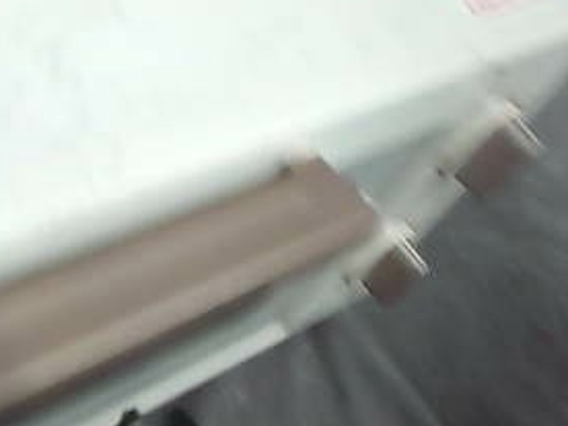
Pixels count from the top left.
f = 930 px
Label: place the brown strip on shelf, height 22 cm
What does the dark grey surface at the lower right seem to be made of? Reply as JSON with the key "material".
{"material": "fabric"}

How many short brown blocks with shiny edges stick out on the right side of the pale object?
Two

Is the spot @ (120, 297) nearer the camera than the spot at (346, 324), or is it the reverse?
spot @ (120, 297)

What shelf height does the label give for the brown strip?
22 cm

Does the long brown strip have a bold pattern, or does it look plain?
It looks plain brown, with only soft lighter and darker bands along its length.

